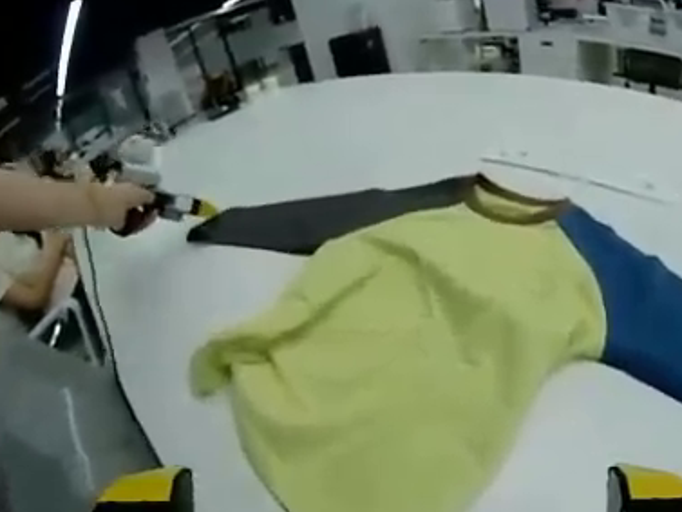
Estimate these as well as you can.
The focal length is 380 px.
proximity winner the surface at <435, 397> vs the surface at <516, 91>: The surface at <435, 397>
proximity winner the surface at <255, 306> vs the surface at <489, 109>: The surface at <255, 306>
proximity winner the surface at <129, 64> vs the surface at <597, 333>: The surface at <597, 333>
the surface at <371, 275> depth (from camera): 38.1 cm
estimated 3D distance, the surface at <516, 91> to the surface at <129, 64>: 578.1 cm
3D distance between the surface at <489, 109> and the surface at <597, 333>: 62.3 cm
